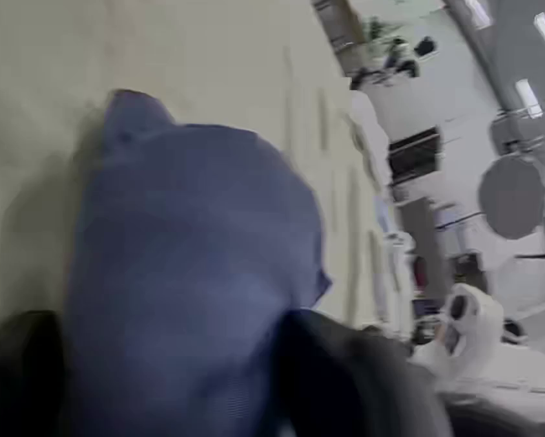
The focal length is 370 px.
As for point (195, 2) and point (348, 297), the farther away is point (348, 297).
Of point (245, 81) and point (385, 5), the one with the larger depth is point (385, 5).
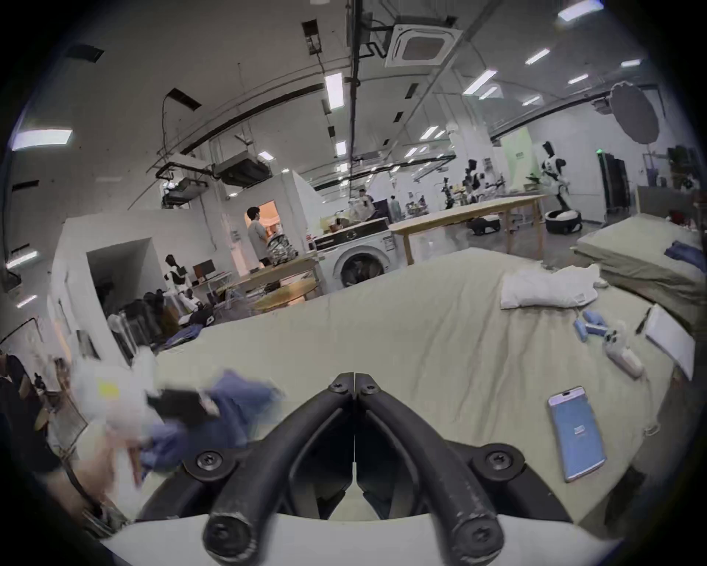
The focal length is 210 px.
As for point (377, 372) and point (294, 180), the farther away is point (294, 180).
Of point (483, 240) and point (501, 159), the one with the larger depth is point (501, 159).
